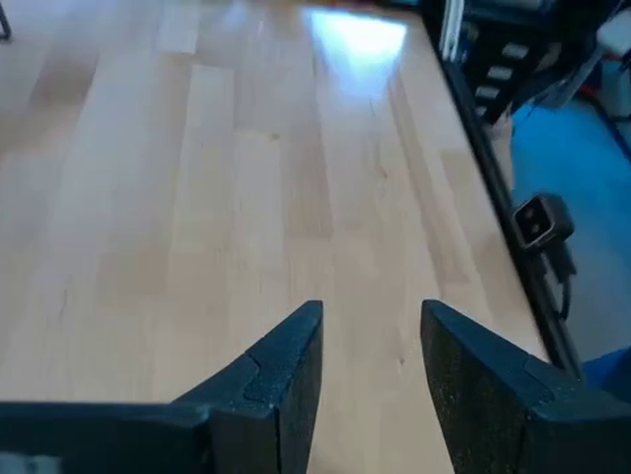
- quick q: the surface at <626, 207> under 400 centimeters from the cam? Answer yes or no.
- Yes.
- The surface at <586, 281>: how much farther than the surface at <65, 279>?
- 118.7 centimeters.
- Depth reading at the surface at <53, 33>?
- 46.1 centimeters.
- Looking at this photo, what's the depth of the surface at <586, 290>?
- 147.8 centimeters.
- which of the surface at <222, 117> and the surface at <20, 154> does the camera see from farther away
- The surface at <222, 117>.
